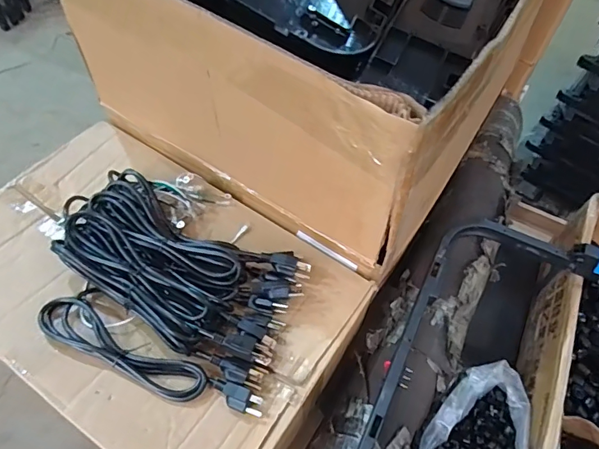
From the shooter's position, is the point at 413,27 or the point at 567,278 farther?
the point at 567,278

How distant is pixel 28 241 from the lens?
63.4 cm

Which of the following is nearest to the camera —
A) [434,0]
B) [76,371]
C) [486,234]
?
[76,371]

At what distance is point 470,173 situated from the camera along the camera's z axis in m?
0.784

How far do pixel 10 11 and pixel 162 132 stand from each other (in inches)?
84.74

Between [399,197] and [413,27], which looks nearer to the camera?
[399,197]

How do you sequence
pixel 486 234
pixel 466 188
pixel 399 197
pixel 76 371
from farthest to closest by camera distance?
pixel 466 188, pixel 486 234, pixel 76 371, pixel 399 197

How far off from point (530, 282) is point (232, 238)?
0.625m

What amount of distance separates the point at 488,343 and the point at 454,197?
0.337m

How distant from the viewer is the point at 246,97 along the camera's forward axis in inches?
20.32

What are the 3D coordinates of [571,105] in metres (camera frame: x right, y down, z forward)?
(0.903, -0.396, 1.424)

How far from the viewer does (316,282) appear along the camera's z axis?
0.604m

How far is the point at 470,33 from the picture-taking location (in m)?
0.562

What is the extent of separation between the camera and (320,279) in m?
0.606

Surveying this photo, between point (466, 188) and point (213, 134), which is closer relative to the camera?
point (213, 134)

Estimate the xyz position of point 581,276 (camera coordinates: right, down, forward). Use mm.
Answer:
(438, 81, 667)

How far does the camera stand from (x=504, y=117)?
85.1 cm

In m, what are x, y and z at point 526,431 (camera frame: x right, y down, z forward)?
(0.305, 0.278, 0.579)

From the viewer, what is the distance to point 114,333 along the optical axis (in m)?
0.564

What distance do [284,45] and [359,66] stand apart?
9.2 cm

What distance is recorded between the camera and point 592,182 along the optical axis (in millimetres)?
1609

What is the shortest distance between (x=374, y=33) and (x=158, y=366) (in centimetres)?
48.4

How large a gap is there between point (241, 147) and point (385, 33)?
0.233 meters
